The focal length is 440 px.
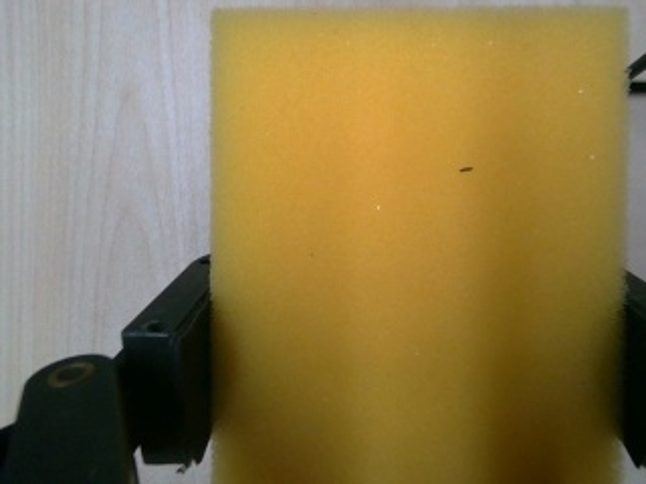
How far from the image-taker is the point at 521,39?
0.190ft

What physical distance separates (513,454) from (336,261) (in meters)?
0.039

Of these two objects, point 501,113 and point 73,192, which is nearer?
point 501,113

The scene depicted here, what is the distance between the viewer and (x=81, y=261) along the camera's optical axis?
0.163 m

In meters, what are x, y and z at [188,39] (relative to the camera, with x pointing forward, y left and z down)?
(0.160, 0.047, -0.072)

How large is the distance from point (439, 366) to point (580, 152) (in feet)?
0.118

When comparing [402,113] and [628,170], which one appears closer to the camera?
[402,113]

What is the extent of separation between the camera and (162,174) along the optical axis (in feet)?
0.527

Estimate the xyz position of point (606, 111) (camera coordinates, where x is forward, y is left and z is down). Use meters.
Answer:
(0.058, -0.040, -0.018)

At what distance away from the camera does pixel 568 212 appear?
5.8 cm

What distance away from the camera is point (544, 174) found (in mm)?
58

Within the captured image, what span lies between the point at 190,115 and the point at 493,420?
140mm

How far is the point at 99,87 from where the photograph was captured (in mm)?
162

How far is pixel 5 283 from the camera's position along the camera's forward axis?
165mm

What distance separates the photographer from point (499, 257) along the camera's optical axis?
5.9cm

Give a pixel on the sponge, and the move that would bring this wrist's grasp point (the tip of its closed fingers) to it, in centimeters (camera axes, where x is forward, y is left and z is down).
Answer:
[420, 202], offset (-5.2, 0.4, -1.2)
